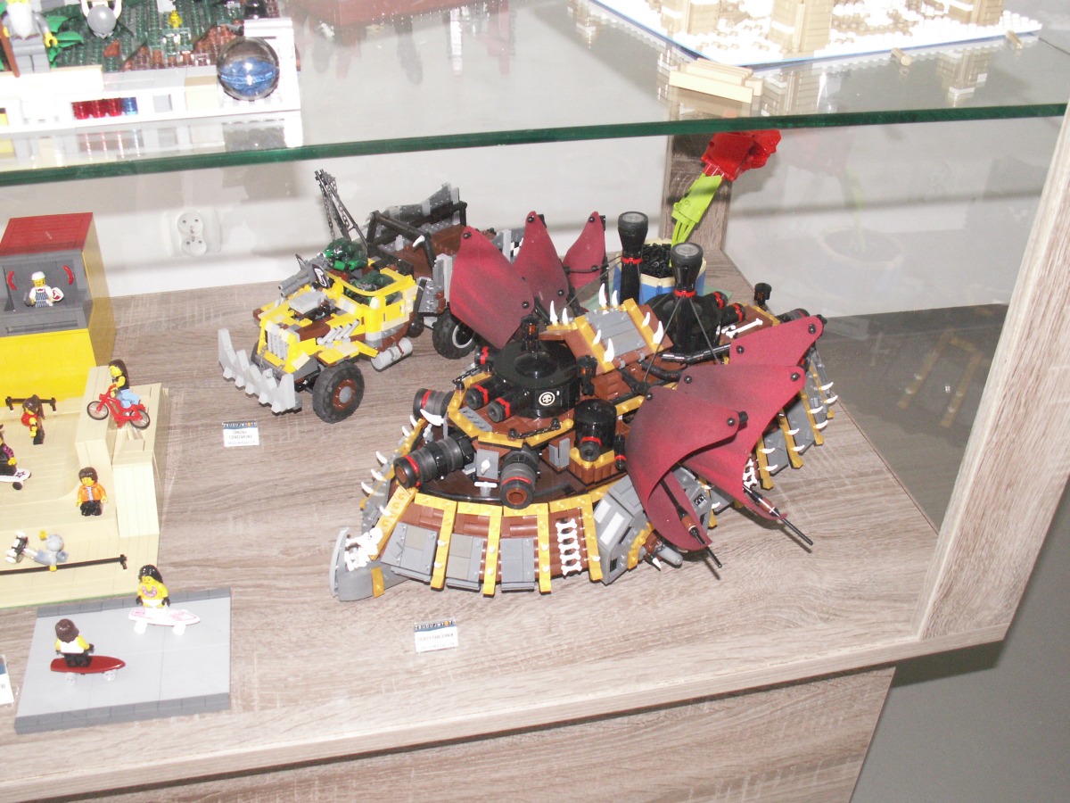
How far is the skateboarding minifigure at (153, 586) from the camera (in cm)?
81.3
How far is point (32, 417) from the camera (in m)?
0.948
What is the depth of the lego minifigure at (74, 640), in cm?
77.1
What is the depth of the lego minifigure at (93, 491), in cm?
91.7
